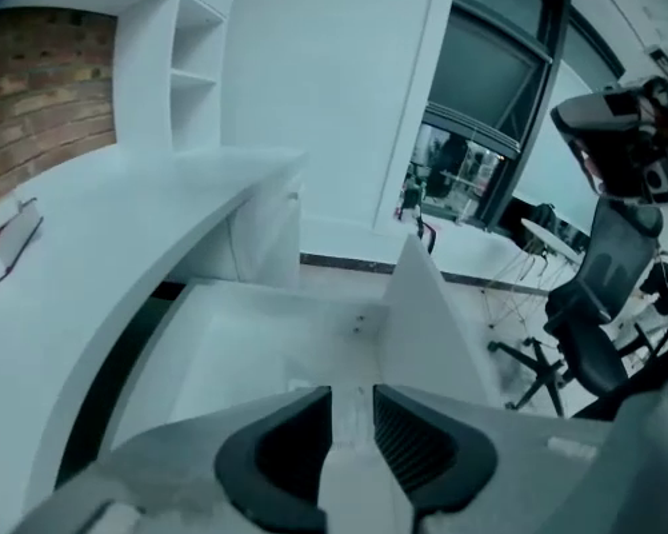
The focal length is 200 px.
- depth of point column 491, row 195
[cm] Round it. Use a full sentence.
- From where the picture was taken, point column 491, row 195 is about 134 centimeters away.
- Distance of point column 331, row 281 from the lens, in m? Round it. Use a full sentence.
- Point column 331, row 281 appears at a camera distance of 1.30 meters.
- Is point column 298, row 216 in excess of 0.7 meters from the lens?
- yes
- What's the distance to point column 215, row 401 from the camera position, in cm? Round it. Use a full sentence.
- Looking through the camera, point column 215, row 401 is about 22 centimeters away.
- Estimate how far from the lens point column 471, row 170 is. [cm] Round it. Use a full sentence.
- Point column 471, row 170 sits 125 centimeters from the camera.
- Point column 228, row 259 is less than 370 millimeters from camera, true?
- yes
